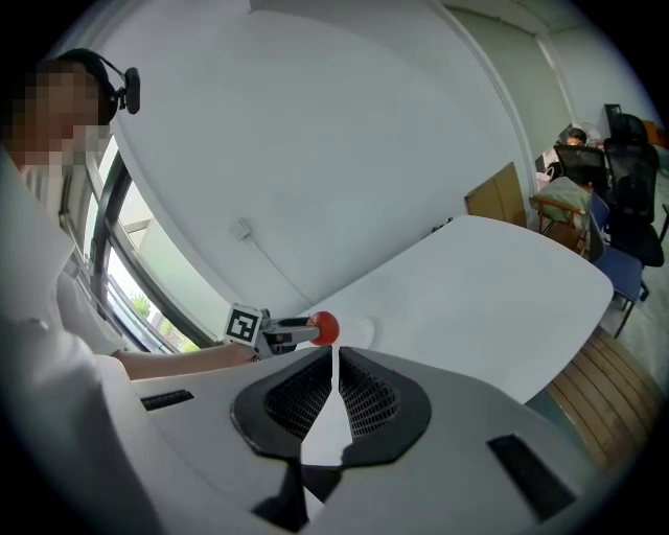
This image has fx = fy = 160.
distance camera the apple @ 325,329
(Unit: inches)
Depth: 12.6 in.
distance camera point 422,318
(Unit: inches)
Depth: 13.8 in.
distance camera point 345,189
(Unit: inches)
Depth: 25.0 in.
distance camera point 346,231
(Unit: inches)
Depth: 27.8 in.
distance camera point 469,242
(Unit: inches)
Depth: 16.3 in.
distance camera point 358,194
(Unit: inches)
Depth: 25.5 in.
